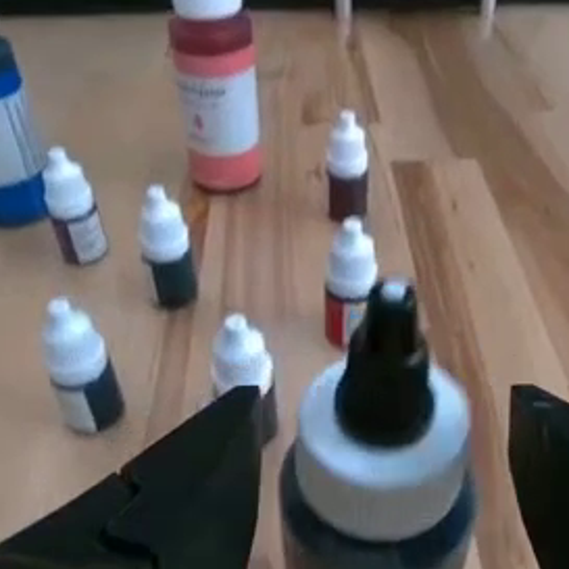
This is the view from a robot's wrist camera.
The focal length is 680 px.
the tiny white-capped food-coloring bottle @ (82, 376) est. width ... 0.018m.
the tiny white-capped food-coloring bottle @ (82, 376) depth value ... 0.200m.
